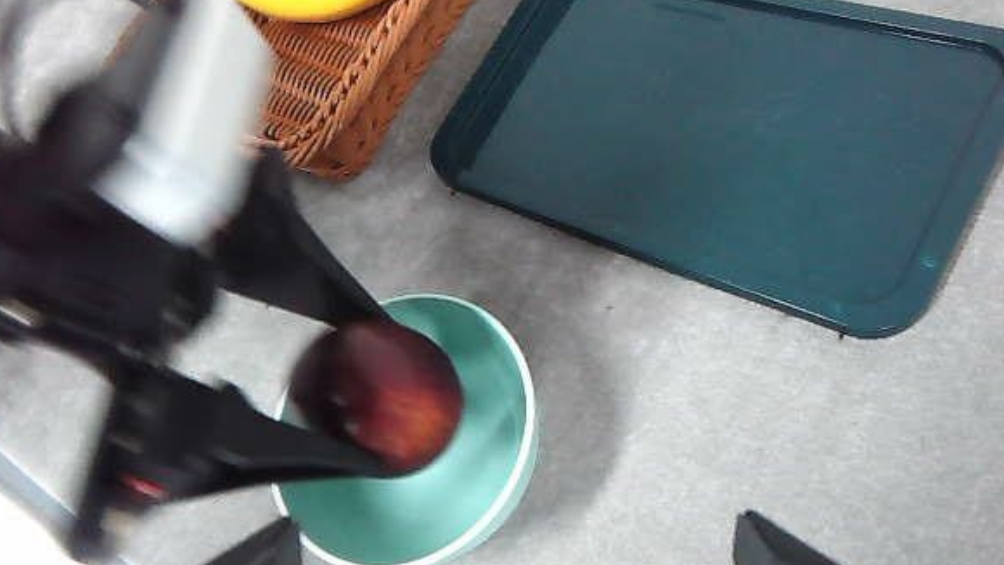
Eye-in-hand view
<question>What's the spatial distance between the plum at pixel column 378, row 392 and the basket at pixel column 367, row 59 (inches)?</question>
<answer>Approx. 8 inches</answer>
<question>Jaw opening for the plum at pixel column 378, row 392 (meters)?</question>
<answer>Approx. 0.06 meters</answer>
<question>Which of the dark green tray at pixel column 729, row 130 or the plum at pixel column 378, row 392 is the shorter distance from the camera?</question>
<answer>The plum</answer>
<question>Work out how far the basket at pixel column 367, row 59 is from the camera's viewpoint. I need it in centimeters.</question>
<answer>Approx. 40 centimeters</answer>
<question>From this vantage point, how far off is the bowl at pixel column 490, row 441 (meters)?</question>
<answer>Approx. 0.35 meters</answer>
